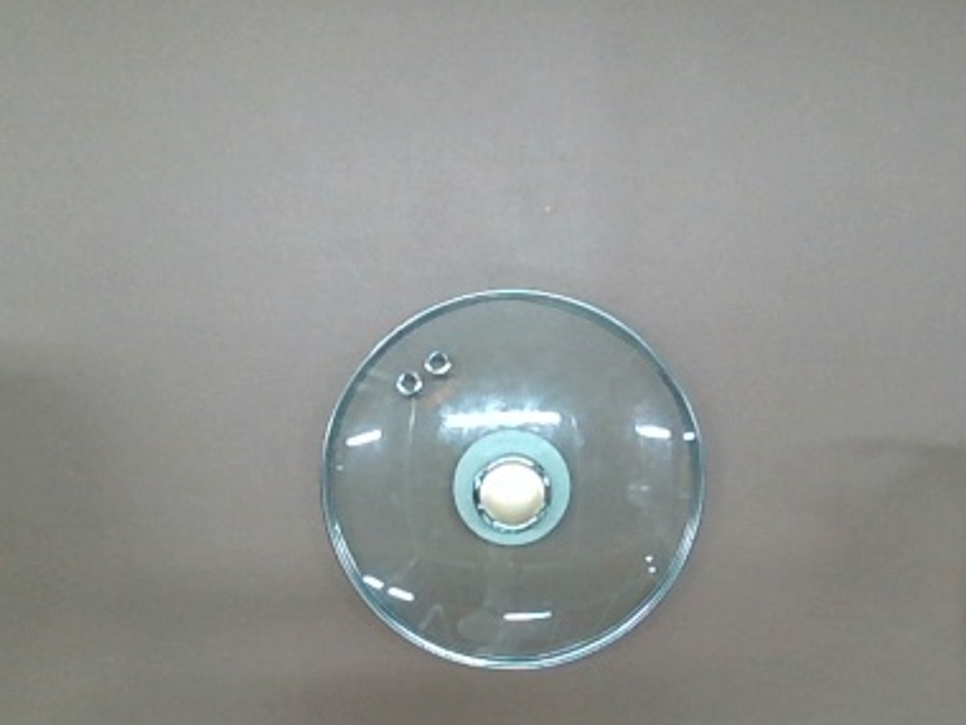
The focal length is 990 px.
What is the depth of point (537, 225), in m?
0.616
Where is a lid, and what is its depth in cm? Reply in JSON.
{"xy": [514, 479], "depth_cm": 61.0}
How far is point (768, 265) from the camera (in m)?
0.619
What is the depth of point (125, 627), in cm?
63.9
